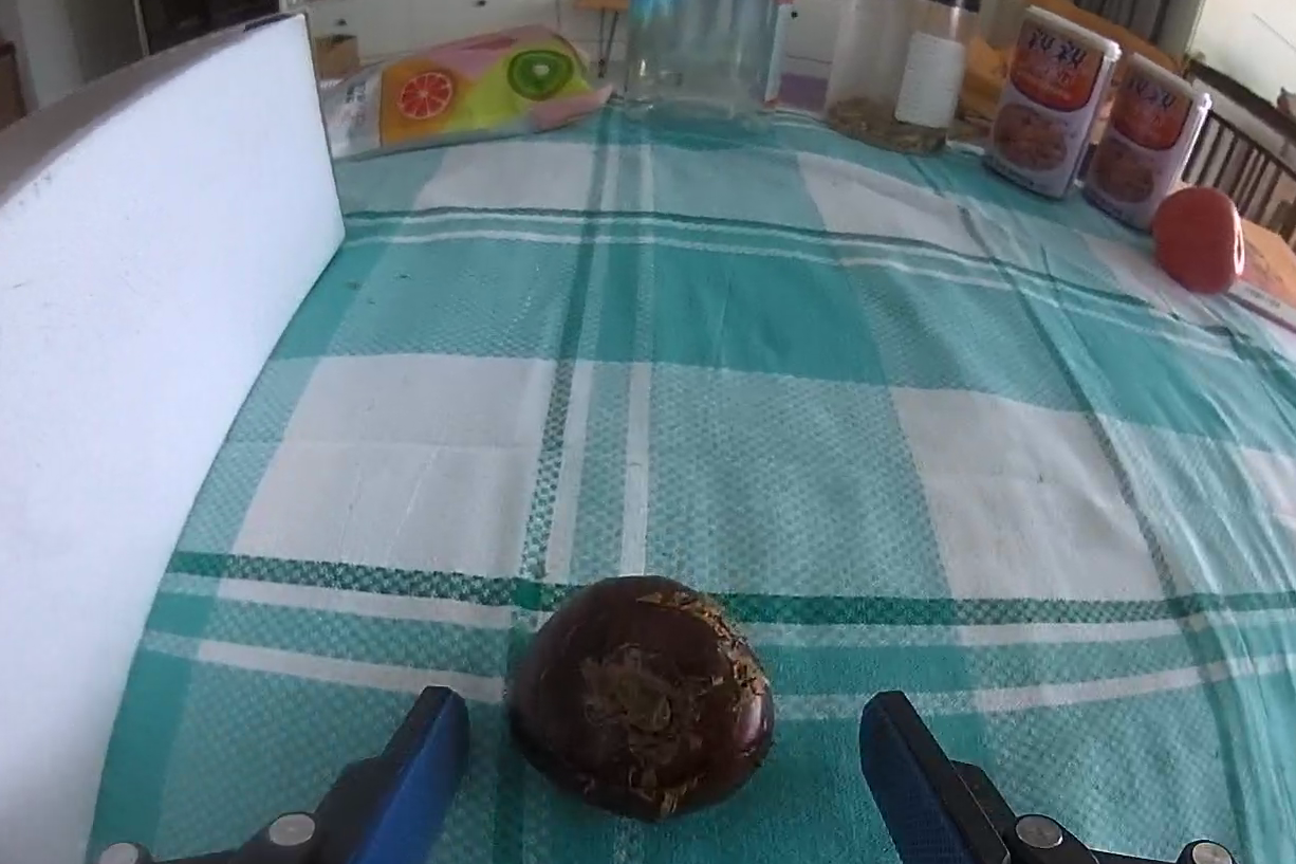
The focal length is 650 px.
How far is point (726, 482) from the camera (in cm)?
16.0
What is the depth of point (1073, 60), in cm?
24.6
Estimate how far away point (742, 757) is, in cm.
10.0
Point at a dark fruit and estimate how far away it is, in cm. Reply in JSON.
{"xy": [642, 702], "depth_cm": 10.2}
